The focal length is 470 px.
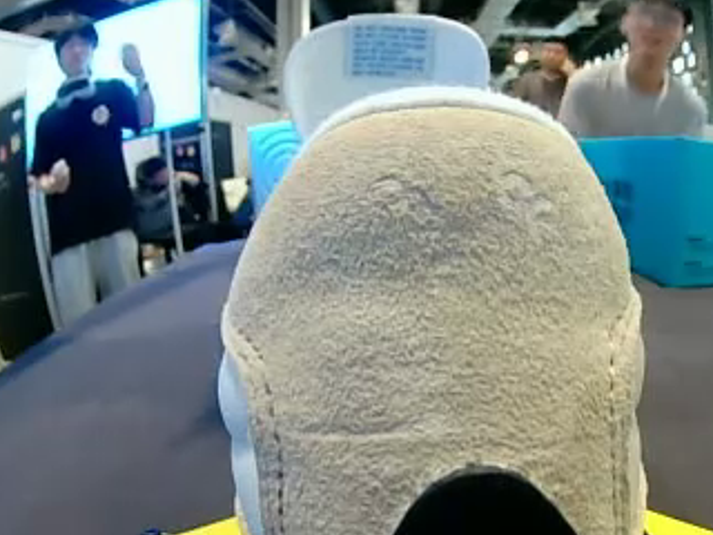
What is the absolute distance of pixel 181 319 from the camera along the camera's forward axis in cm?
42.8

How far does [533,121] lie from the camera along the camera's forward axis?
7.2 centimetres

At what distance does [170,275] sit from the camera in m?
0.681

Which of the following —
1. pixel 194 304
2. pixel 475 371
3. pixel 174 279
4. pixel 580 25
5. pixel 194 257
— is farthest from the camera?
pixel 580 25

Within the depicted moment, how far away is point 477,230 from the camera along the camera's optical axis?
62 mm

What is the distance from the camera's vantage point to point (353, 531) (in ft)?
0.188

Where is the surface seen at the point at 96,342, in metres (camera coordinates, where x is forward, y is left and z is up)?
(0.400, 0.254, -0.059)

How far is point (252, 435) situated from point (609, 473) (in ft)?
0.180

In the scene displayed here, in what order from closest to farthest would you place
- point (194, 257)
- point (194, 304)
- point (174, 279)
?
1. point (194, 304)
2. point (174, 279)
3. point (194, 257)

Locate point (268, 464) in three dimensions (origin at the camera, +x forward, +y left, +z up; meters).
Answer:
(0.064, 0.014, -0.028)

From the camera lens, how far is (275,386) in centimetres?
6.6

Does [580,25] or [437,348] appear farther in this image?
[580,25]

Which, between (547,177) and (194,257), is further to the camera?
(194,257)

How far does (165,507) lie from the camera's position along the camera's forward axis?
0.531 ft

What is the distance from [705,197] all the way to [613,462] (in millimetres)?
384

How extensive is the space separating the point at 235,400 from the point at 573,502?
0.054m

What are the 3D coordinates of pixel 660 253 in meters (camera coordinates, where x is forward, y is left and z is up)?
(0.362, -0.272, 0.022)

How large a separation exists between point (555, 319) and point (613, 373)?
1.4 cm

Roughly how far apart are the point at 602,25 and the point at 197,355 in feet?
25.857

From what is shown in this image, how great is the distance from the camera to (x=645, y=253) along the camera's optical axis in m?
0.388

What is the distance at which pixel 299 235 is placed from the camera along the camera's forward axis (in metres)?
0.068

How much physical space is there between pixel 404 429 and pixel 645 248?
42.6cm

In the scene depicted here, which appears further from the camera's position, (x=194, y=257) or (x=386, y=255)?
(x=194, y=257)
